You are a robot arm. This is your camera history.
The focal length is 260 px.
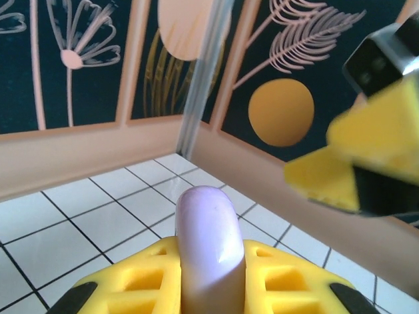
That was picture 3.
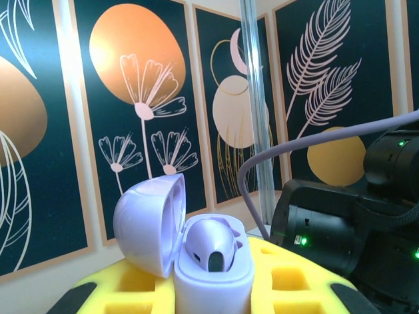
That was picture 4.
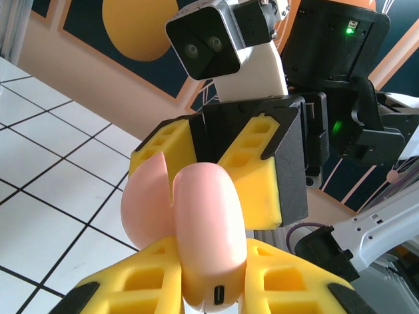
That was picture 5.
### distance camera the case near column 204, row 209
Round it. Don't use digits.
seven centimetres

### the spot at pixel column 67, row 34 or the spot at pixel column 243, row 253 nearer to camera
the spot at pixel column 243, row 253

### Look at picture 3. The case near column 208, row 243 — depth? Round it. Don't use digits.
seven centimetres

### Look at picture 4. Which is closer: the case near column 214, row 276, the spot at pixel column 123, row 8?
the case near column 214, row 276

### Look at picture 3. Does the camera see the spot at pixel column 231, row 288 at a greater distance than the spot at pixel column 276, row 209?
no

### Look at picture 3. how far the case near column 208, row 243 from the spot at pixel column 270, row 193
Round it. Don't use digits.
seventy centimetres

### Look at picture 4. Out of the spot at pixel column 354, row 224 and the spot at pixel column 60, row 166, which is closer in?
the spot at pixel column 354, row 224

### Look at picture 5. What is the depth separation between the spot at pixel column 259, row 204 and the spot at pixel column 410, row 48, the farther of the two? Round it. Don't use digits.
forty-five centimetres

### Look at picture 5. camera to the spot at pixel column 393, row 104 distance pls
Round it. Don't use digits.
twenty-six centimetres

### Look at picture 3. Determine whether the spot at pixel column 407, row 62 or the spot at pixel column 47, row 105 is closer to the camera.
the spot at pixel column 407, row 62

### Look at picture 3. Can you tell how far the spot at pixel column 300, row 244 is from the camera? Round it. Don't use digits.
fifty-nine centimetres

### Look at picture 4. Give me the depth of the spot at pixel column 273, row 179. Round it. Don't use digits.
ninety-six centimetres

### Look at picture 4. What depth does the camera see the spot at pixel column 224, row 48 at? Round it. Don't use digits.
eighty-eight centimetres

